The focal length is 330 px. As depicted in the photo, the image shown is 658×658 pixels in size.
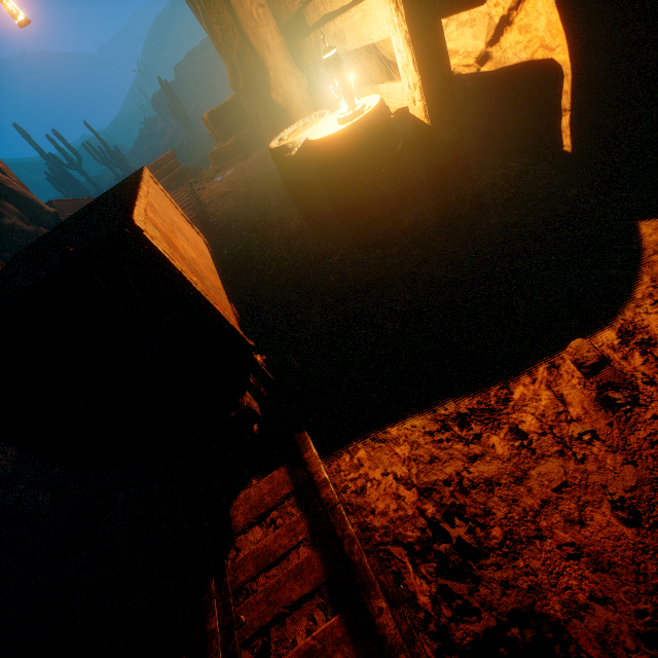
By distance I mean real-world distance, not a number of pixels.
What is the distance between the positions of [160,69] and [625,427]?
99.2 metres

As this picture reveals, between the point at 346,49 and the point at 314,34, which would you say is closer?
the point at 346,49

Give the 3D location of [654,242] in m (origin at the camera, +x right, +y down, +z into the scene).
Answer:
(1.82, -0.49, 1.84)

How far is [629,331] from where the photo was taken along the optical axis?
5.18 feet

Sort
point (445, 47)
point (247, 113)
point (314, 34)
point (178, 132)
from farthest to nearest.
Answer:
point (178, 132)
point (247, 113)
point (314, 34)
point (445, 47)

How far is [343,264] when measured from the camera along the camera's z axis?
3162 mm

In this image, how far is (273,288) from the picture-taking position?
3361 millimetres

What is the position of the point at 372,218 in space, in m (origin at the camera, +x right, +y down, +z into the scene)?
(0.35, -0.88, 2.62)

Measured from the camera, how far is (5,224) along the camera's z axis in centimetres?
499

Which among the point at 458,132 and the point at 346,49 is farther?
the point at 346,49

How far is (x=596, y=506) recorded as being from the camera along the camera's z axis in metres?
1.19

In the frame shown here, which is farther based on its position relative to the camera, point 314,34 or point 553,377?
point 314,34

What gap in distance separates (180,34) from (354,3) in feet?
321

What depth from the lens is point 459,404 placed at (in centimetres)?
163

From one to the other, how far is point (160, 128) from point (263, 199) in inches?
1317

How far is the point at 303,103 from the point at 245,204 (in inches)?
81.2

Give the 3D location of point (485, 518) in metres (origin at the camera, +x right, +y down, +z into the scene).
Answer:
(0.61, 0.73, 1.27)

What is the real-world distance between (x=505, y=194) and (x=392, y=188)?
1055 millimetres

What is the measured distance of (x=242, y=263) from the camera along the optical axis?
3934 mm

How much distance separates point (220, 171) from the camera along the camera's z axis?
26.9 ft

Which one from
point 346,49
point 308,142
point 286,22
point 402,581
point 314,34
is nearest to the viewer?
point 402,581

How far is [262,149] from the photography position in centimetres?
680

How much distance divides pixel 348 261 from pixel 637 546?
262cm
